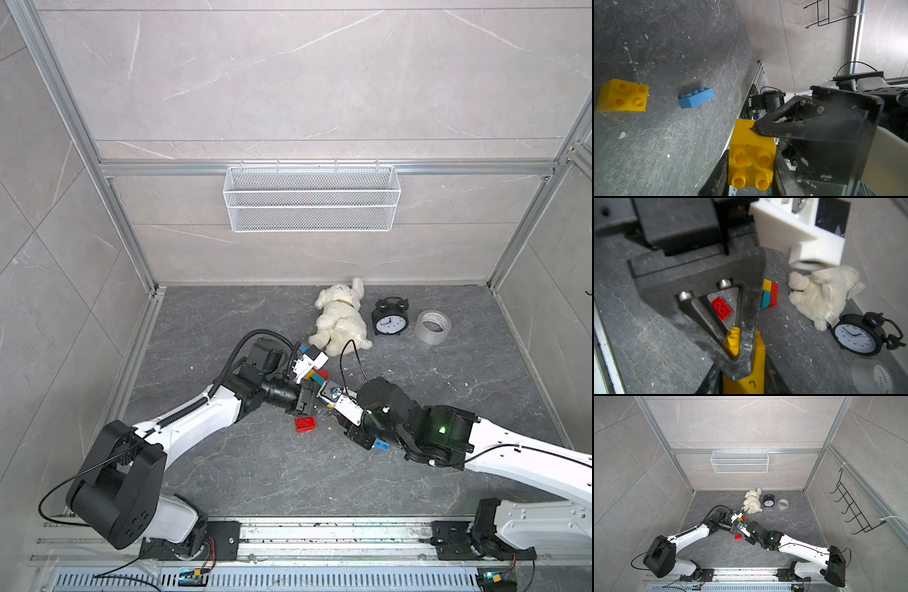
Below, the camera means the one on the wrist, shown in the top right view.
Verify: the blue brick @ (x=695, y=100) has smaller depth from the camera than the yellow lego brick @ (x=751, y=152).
No
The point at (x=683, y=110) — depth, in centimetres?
22.3 centimetres
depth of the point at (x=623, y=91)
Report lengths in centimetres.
12.3 centimetres
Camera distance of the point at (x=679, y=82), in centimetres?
22.1 centimetres
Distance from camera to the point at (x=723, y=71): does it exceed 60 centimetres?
No
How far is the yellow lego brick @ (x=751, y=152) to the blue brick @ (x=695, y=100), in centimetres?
17.7 centimetres
